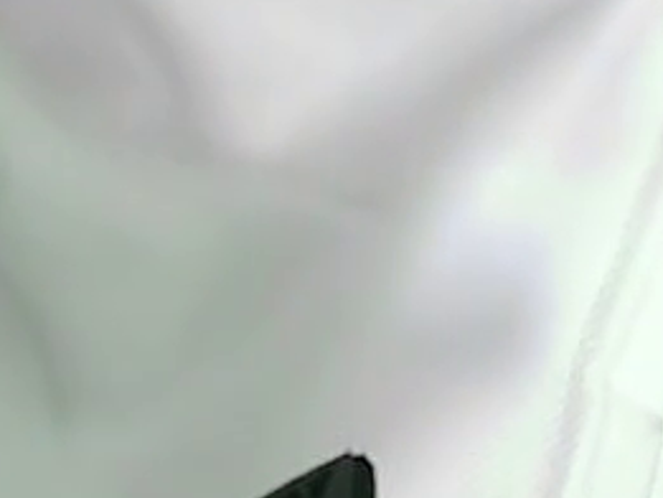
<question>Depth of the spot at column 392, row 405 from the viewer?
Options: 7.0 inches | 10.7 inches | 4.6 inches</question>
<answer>7.0 inches</answer>
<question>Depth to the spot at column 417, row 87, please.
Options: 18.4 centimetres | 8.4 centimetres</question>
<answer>18.4 centimetres</answer>
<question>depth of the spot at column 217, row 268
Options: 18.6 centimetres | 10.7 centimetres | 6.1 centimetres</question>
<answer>18.6 centimetres</answer>
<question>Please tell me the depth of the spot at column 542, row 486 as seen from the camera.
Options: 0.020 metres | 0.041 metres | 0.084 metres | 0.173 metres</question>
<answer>0.173 metres</answer>
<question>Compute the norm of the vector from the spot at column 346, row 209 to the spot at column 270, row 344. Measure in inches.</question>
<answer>1.0 inches</answer>
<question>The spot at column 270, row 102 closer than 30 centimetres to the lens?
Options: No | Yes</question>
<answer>Yes</answer>
